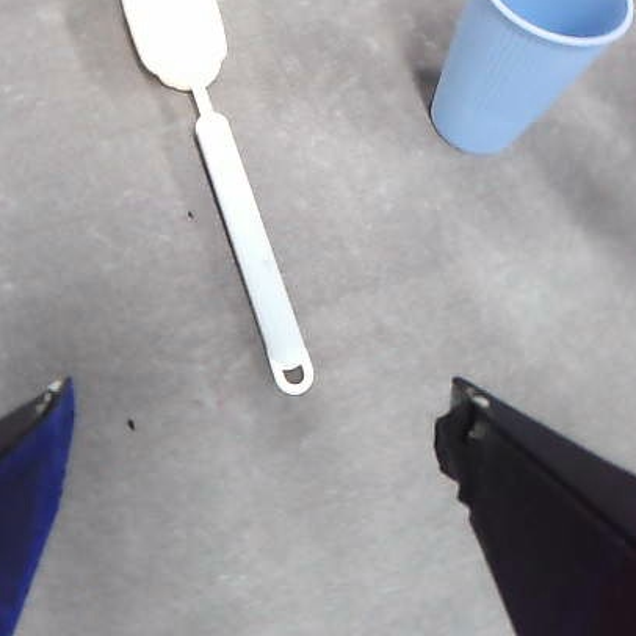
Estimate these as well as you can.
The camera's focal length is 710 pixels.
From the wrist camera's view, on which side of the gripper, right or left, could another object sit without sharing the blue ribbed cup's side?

Left.

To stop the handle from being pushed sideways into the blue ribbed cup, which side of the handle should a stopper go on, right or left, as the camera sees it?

Right.

